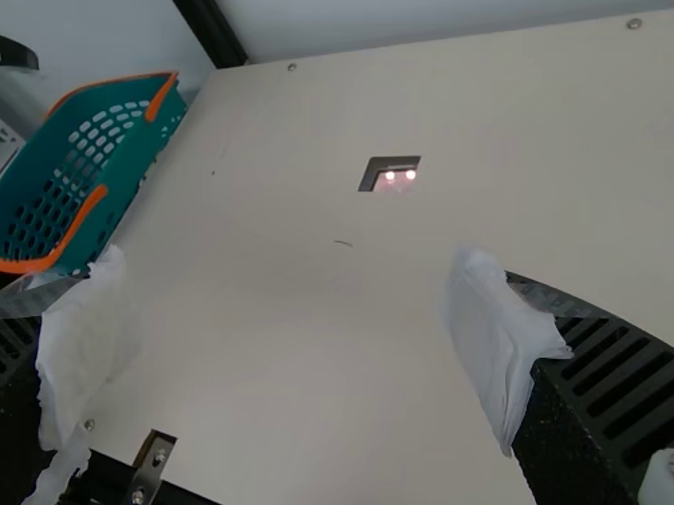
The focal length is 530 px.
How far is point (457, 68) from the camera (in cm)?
62.7
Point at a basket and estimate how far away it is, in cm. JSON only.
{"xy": [56, 206], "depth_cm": 91.5}
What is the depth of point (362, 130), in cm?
64.0
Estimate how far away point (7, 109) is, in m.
1.305
